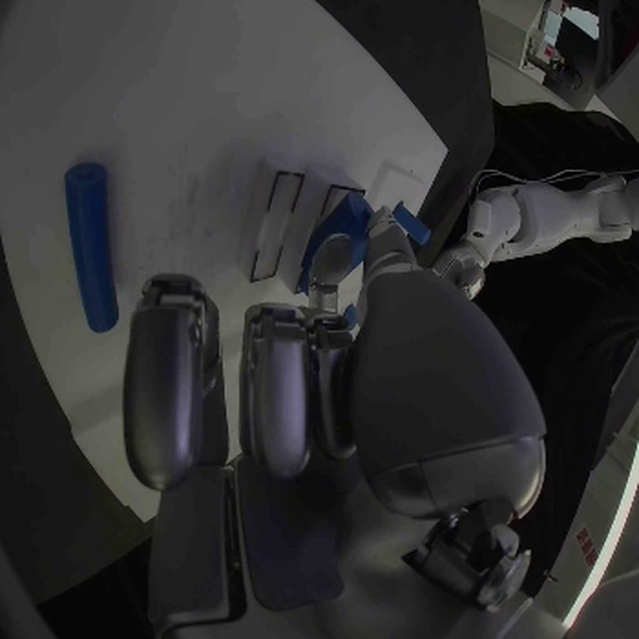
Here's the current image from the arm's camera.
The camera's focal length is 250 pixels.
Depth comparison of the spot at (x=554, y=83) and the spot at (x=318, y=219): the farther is the spot at (x=554, y=83).
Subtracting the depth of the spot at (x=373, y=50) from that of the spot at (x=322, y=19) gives -2.8cm.
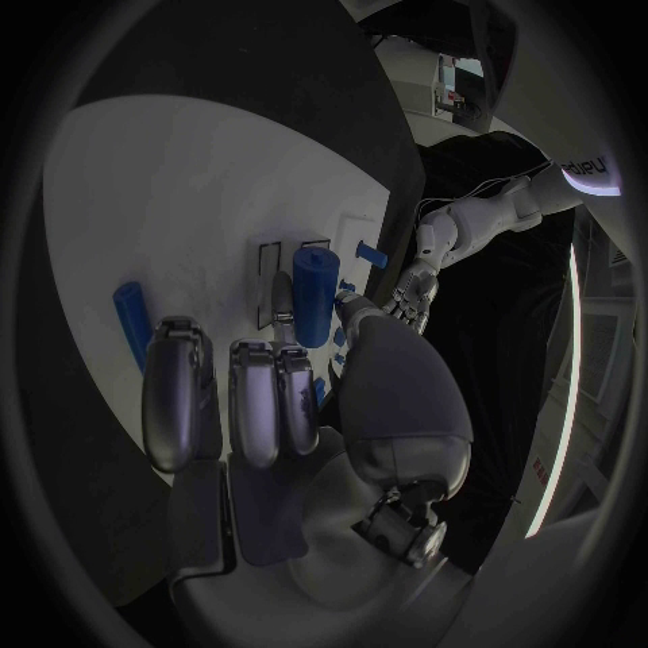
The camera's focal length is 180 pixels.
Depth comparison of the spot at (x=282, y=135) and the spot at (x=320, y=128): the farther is the spot at (x=320, y=128).
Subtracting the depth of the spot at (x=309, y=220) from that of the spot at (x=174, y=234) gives -8.3cm.
